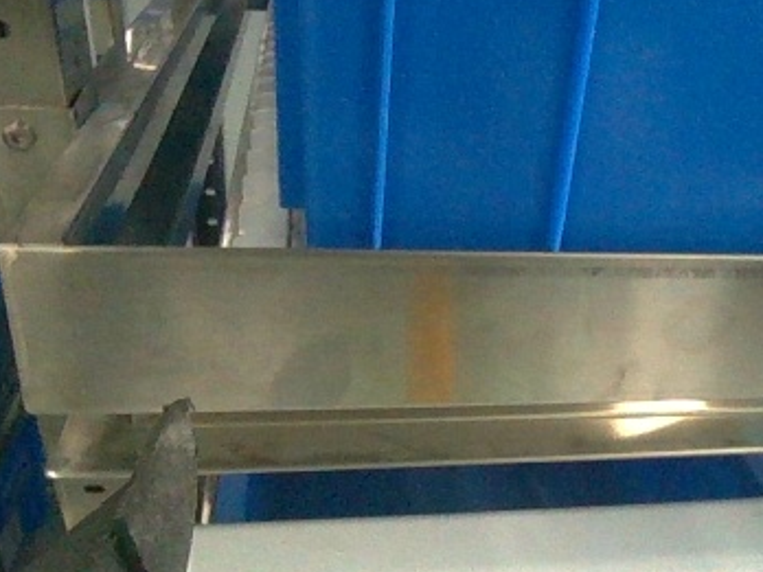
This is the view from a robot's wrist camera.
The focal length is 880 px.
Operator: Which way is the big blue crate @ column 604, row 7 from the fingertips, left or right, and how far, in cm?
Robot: 3.7 right
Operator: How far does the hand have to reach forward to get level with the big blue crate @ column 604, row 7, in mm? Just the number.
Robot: 221
